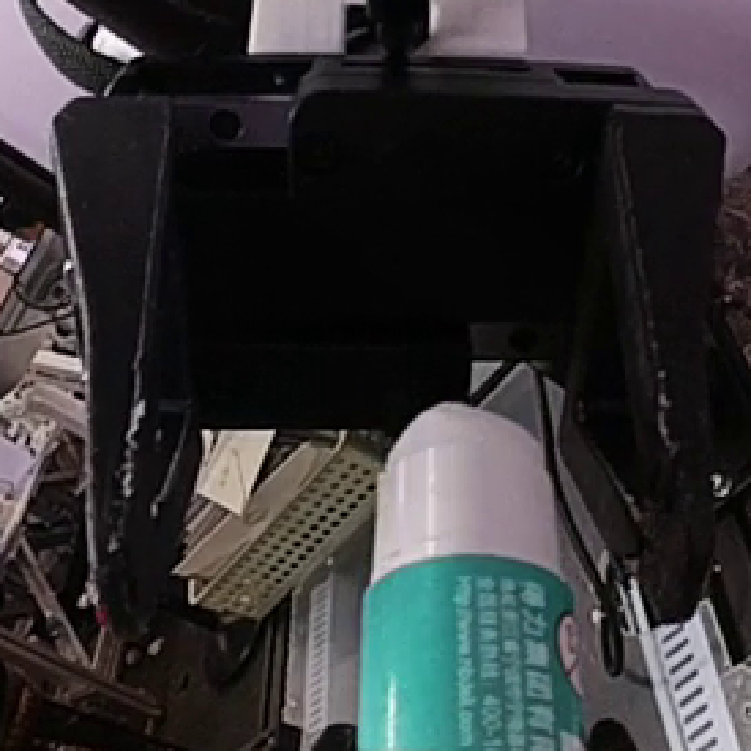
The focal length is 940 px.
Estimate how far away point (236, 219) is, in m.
0.159
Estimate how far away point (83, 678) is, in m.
2.960
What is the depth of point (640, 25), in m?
0.668
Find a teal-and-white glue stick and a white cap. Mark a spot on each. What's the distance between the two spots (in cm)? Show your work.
Teal-and-white glue stick: pixel (473, 722), depth ≈ 7.8 cm
White cap: pixel (468, 490), depth ≈ 9.9 cm
Offset in the image plane ≈ 1.7 cm
Depth offset = 9.9 - 7.8 = 2.1 cm
Total distance = sqrt(offset in the image plane^2 + depth offset^2) = sqrt(1.7^2 + 2.1^2) = 2.7 cm
